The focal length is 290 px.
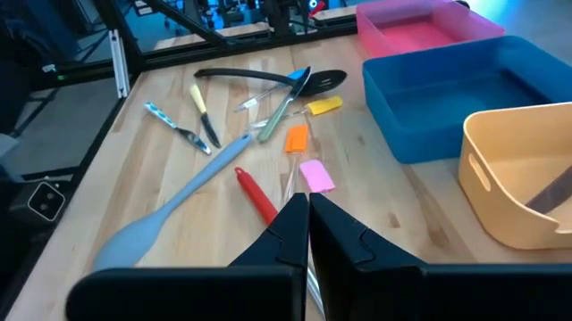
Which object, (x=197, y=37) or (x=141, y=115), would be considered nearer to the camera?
(x=141, y=115)

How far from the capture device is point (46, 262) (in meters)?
0.360

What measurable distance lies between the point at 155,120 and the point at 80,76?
34.7cm

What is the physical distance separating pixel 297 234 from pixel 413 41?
67.9cm

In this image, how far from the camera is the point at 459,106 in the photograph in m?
0.452

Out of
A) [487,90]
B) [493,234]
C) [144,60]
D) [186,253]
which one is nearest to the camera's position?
[493,234]

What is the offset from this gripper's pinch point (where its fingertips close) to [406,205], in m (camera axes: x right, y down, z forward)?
(0.135, 0.038, 0.238)

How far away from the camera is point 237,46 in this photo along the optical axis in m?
0.701

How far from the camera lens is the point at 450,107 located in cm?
45.5

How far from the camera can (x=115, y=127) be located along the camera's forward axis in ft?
1.831

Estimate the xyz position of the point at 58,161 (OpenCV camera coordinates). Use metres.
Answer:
(-1.427, 0.022, 1.817)

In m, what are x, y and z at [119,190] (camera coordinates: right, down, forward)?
(-0.248, 0.048, 0.433)

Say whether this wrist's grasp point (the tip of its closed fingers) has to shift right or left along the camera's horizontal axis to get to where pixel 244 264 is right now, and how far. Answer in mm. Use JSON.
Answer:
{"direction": "left", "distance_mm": 19}

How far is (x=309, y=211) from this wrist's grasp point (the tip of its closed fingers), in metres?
0.018

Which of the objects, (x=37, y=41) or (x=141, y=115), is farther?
(x=37, y=41)

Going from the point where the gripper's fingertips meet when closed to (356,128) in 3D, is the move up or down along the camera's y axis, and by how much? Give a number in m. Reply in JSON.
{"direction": "up", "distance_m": 0.065}

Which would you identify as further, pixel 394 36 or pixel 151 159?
pixel 394 36

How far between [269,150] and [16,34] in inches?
24.90

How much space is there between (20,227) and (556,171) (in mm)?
678

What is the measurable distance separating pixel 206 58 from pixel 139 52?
0.159 meters

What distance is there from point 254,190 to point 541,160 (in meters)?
0.357

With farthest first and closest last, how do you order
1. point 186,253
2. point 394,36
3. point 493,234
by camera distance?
point 394,36 → point 186,253 → point 493,234

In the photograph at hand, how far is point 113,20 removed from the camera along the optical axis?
2.047ft

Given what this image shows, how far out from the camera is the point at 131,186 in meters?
0.436

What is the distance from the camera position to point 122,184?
444 mm

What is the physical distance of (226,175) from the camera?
42.5 centimetres

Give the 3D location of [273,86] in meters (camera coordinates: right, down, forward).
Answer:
(-0.021, -0.142, 0.579)
